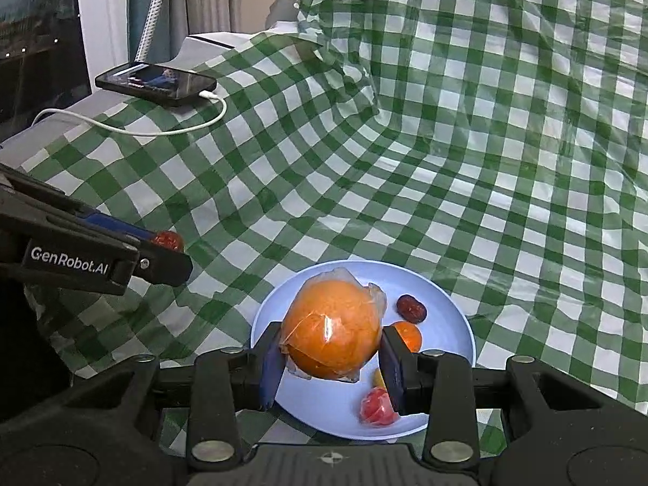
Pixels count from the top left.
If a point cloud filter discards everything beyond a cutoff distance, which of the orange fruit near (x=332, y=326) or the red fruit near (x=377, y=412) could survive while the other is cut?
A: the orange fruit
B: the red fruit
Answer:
A
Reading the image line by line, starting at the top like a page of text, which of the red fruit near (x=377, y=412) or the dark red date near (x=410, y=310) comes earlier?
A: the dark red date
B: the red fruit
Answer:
A
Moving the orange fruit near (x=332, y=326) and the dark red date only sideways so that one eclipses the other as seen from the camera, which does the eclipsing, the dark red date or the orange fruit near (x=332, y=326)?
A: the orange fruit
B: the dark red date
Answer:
A
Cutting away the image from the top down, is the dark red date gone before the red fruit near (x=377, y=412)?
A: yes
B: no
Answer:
A
